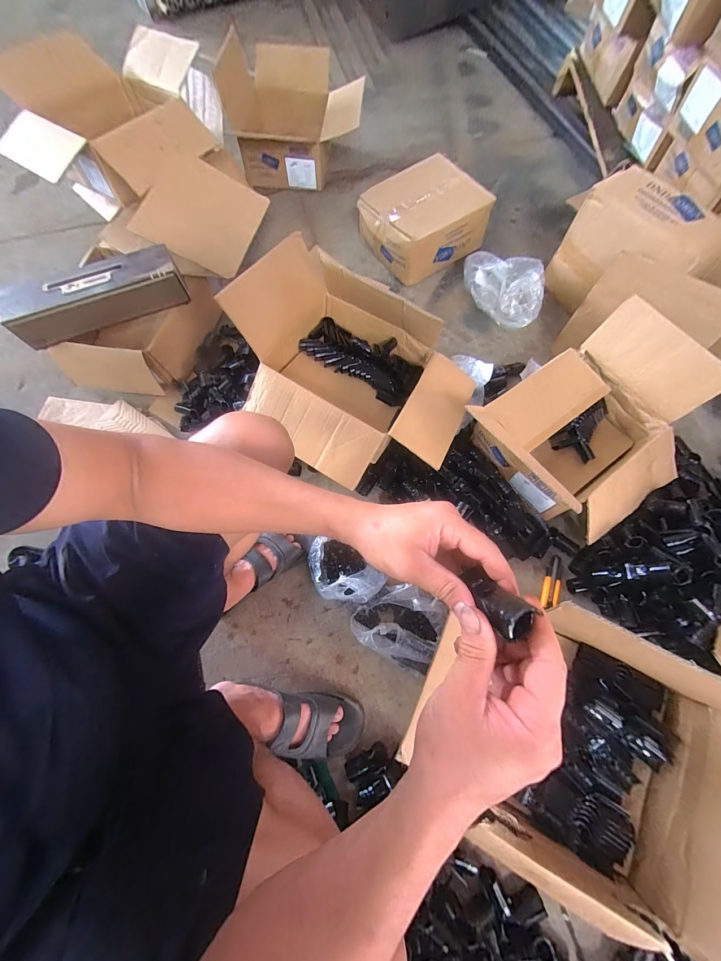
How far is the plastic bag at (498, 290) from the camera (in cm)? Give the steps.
Edge pixels: (464, 284), (544, 284)
Actual span ≈ 23.1 cm
Span in pixels = 544 - 464 = 80 px
Focal length ≈ 320 px
Depth = focal length · actual span / span in pixels = 320 · 23.1 / 80 = 92.4 cm
